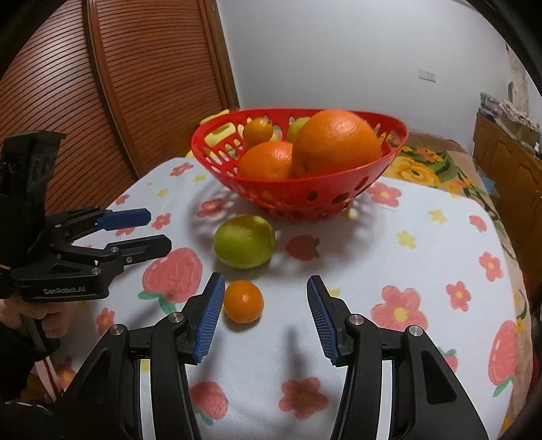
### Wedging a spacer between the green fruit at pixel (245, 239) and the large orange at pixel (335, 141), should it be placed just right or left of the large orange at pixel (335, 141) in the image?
Left

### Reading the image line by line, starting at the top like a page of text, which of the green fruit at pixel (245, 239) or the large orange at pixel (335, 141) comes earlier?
The large orange

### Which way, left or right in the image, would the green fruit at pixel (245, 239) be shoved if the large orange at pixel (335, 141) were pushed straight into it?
Left

